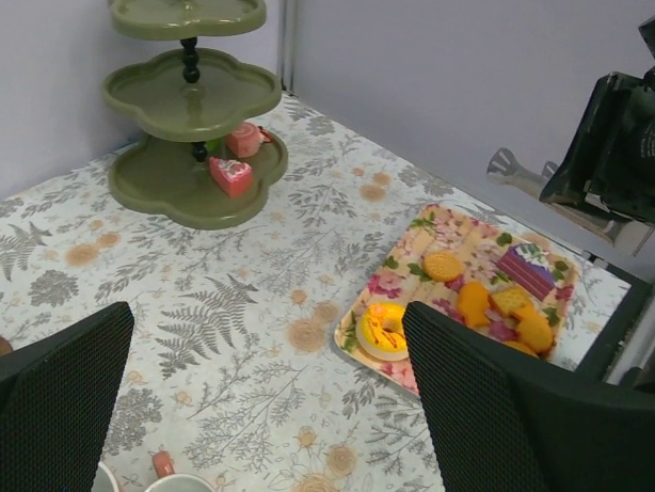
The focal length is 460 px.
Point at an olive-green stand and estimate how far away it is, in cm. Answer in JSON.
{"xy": [190, 92], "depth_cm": 61.8}
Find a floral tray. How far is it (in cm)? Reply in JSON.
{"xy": [442, 228], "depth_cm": 65.3}
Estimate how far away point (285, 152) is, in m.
0.751
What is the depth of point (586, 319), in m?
0.553
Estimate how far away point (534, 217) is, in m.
0.681
